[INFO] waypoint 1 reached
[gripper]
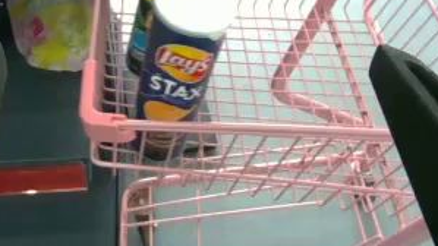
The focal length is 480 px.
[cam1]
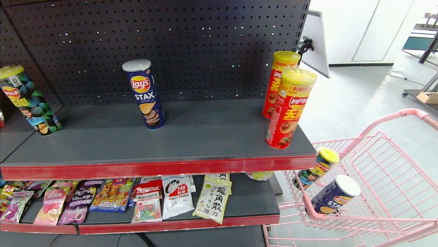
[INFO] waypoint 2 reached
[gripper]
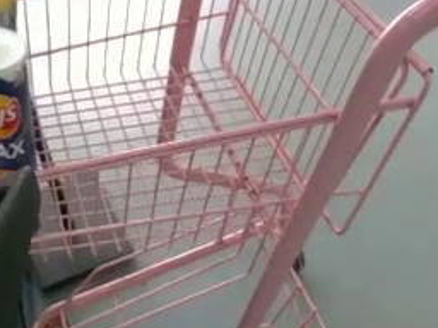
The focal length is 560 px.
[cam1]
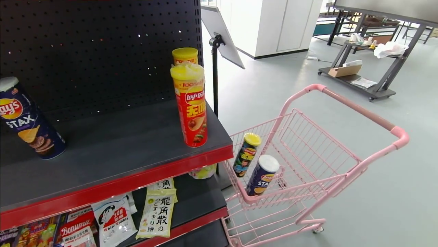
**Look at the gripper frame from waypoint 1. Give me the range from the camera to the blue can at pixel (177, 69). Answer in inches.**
About 16.2 inches

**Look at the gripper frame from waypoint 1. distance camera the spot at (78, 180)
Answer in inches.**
About 25.4 inches

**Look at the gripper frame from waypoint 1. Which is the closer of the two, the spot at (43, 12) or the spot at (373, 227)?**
The spot at (43, 12)

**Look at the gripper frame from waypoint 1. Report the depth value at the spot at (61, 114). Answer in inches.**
About 26.3 inches

